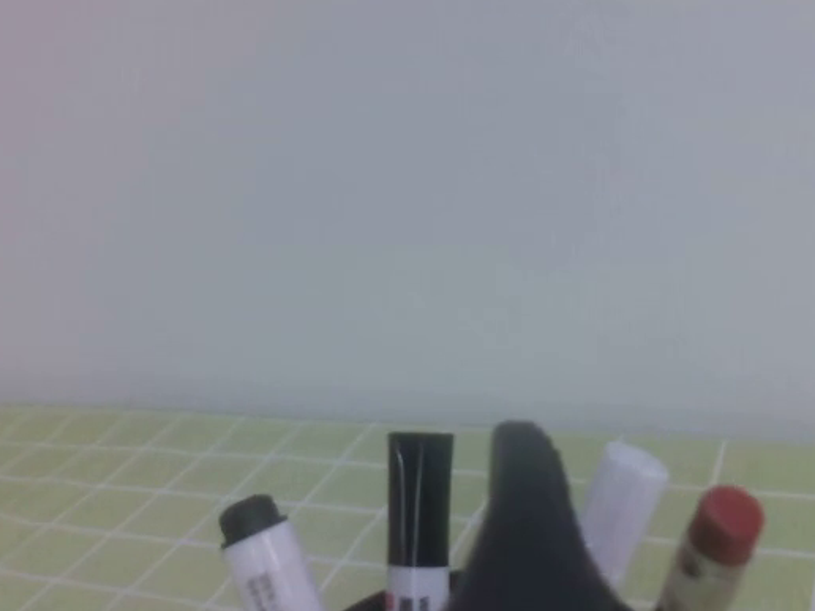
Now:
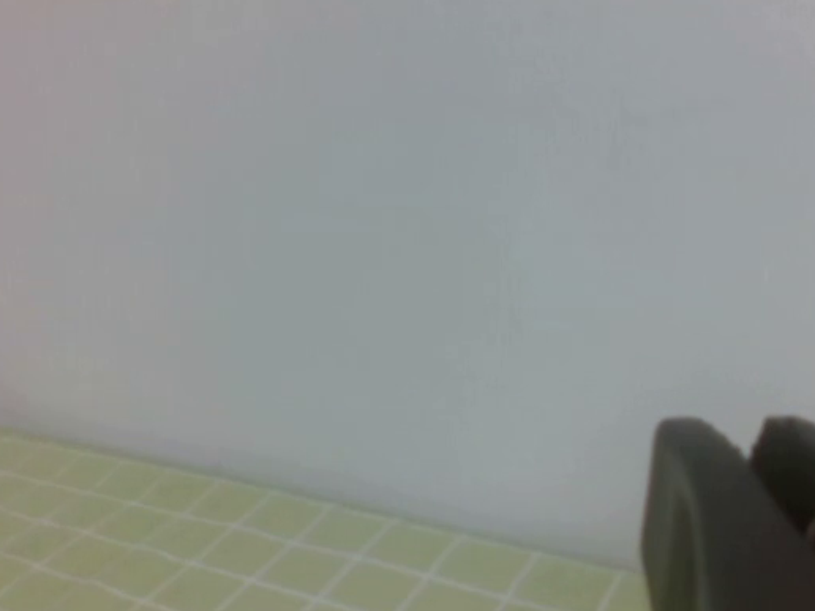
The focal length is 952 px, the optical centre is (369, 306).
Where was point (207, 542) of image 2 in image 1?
[119, 469]
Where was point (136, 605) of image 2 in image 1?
[46, 533]
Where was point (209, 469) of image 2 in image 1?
[121, 407]
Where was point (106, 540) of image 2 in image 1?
[16, 482]
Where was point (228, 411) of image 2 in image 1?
[131, 340]
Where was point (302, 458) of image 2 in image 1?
[211, 379]
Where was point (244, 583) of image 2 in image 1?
[156, 499]
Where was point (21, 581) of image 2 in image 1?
out of view
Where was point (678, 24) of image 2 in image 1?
out of view
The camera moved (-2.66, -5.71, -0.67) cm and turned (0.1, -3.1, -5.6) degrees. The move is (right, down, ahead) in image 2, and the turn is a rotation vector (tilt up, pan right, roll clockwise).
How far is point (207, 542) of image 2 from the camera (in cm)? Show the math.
Match in image 1: (119, 469)
Lens distortion: small
With the camera's turn undone = (119, 469) rotated by (-0.1, 3.1, 5.6) degrees = (159, 446)
Shift in y = 446 - 542 = -96 px
Pixels from centre = 446 - 306 = 140 px
Depth = (focal length · move down - pixels from centre · move ahead) / shift = (952 · (-5.71) - 140 · (-0.67)) / (-96) = (-5435.92 - (-93.8)) / (-96) = -5342.12 / (-96) = 55.6 cm
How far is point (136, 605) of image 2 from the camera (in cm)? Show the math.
Match in image 1: (46, 533)
Lens distortion: small
With the camera's turn undone = (46, 533) rotated by (-0.1, 3.1, 5.6) degrees = (82, 501)
Shift in y = 501 - 605 = -104 px
Pixels from centre = 501 - 306 = 195 px
Depth = (focal length · move down - pixels from centre · move ahead) / shift = (952 · (-5.71) - 195 · (-0.67)) / (-104) = (-5435.92 - (-130.65)) / (-104) = -5305.27 / (-104) = 51.0 cm
